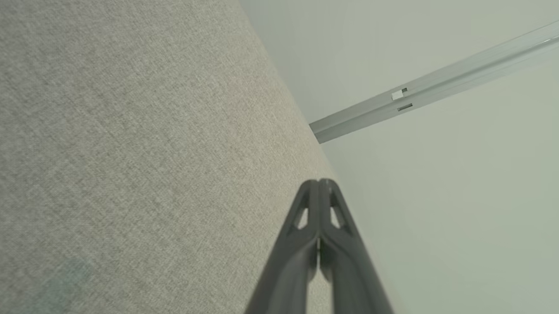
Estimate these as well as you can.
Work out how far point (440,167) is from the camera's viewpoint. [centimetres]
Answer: 74.2
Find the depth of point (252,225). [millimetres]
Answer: 233
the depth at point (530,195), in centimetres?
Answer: 71.7
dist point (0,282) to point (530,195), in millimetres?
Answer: 955
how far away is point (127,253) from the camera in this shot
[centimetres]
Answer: 15.1
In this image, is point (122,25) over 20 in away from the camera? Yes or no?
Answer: no
